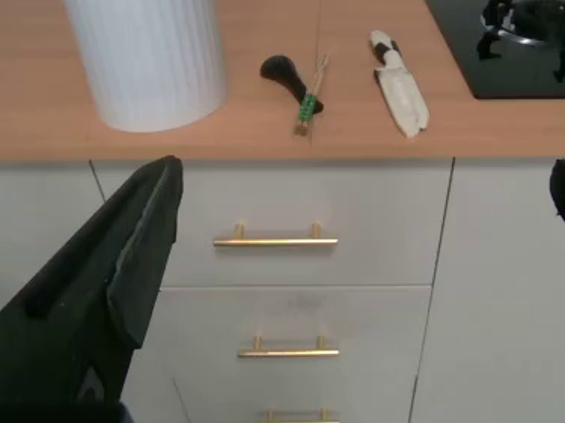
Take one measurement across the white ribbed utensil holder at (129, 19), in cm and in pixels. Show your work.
Actual span ≈ 13.1 cm
Edges: (73, 29), (213, 5)
Apparent span = √((213 - 73)² + (29 - 5)²) = 142 px
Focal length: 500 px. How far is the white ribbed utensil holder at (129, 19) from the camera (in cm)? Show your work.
Depth = focal length × actual span / apparent span = 500 × 13.1 / 142 = 46.1 cm
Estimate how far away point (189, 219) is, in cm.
56.5
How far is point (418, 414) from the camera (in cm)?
85.6
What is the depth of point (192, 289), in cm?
64.6
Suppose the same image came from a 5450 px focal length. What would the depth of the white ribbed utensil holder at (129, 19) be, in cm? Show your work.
Depth = focal length × actual span / apparent span = 5450 × 13.1 / 142 = 502.8 cm
